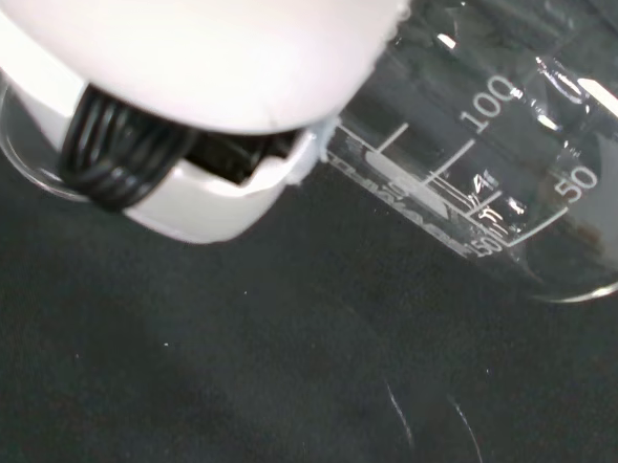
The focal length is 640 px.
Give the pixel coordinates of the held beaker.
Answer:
(478, 139)

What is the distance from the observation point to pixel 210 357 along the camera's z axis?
22.1cm

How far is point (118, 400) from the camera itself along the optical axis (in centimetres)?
20.5

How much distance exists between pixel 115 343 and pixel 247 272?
0.052m

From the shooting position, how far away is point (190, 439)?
0.697 feet

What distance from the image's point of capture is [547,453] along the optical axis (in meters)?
0.280

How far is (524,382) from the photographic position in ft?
0.926

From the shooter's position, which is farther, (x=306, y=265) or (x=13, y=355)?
(x=306, y=265)

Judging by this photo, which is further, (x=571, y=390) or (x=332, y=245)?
(x=571, y=390)

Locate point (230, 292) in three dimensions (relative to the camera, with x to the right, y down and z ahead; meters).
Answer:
(-0.028, 0.022, 0.229)

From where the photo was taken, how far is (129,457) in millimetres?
203

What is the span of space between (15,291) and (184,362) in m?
0.057

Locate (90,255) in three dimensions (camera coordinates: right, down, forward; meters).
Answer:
(-0.071, 0.008, 0.210)

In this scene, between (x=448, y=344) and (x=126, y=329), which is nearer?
(x=126, y=329)

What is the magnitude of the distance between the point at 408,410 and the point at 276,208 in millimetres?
95

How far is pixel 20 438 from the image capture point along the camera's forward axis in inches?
7.50

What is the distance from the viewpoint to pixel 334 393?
23.9 cm
